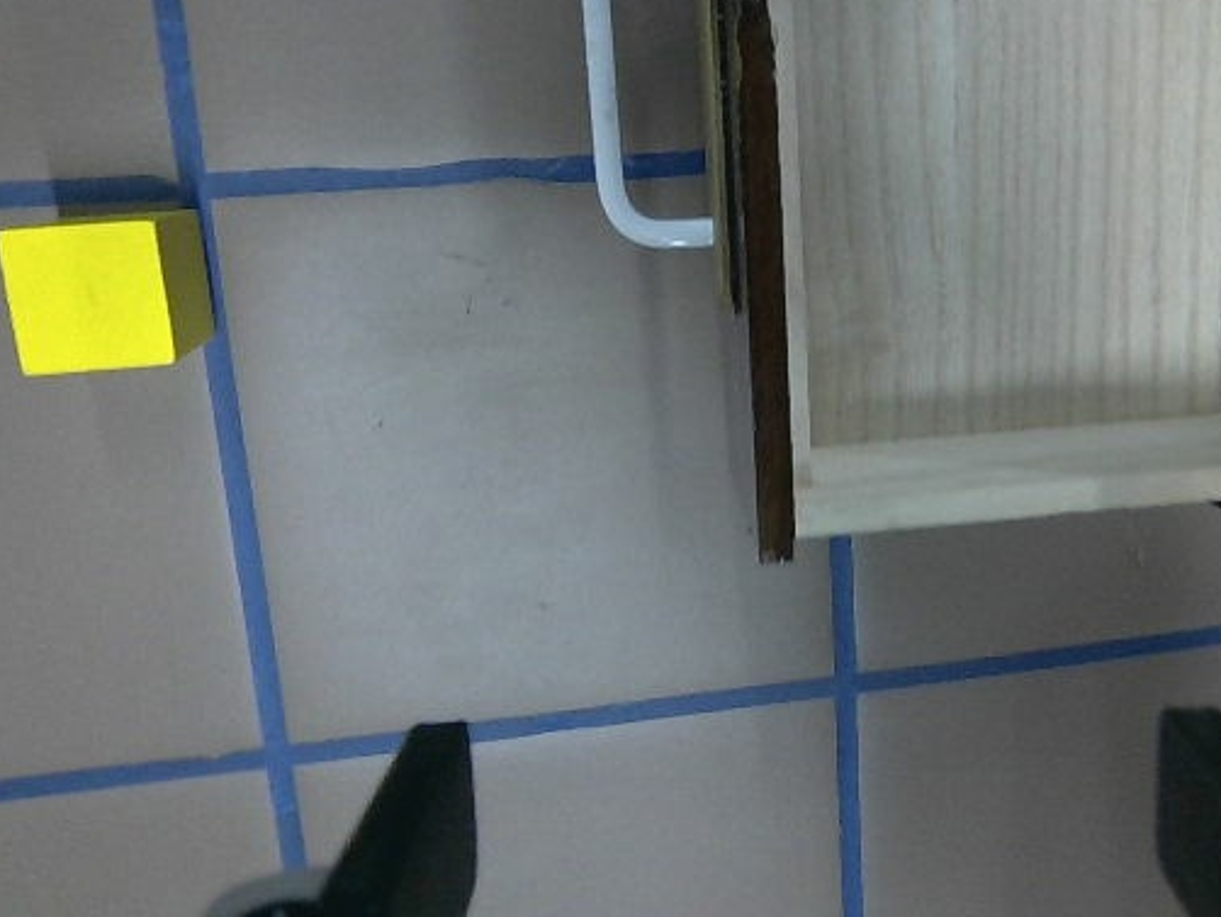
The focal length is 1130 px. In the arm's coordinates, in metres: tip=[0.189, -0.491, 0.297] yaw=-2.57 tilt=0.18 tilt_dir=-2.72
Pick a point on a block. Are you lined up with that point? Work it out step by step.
Block: pixel (105, 290)
Going straight down, the gripper lands at: (623, 378)
Error right in the picture ≈ -0.174 m
Error up in the picture ≈ 0.048 m
Picture right, in the arm's axes = (cos(yaw), sin(yaw)) = (cos(-2.57), sin(-2.57)) = (-0.841, -0.541)
Picture up, in the arm's axes = (-sin(yaw), cos(yaw)) = (0.541, -0.841)
Move = error right × picture right + error up × picture up = -0.174 × (-0.841, -0.541) + 0.048 × (0.541, -0.841) = (0.172, 0.054) m
Goal = tip + move = (0.189, -0.491) + (0.172, 0.054) = (0.361, -0.437) m
Distance to move = √(0.172² + 0.054²) = 0.180 m
Lined up (within 0.02 m)? 0.180 ≥ 0.02, so no
